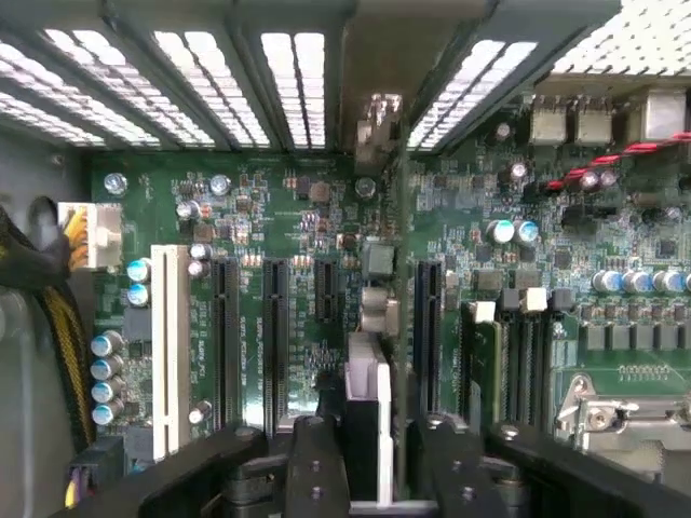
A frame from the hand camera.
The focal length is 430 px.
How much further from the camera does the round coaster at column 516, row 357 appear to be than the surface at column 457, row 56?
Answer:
can't see any round coaster
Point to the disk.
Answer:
not in frame
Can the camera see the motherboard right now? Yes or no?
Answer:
yes
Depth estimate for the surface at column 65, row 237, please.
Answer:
13.3 cm
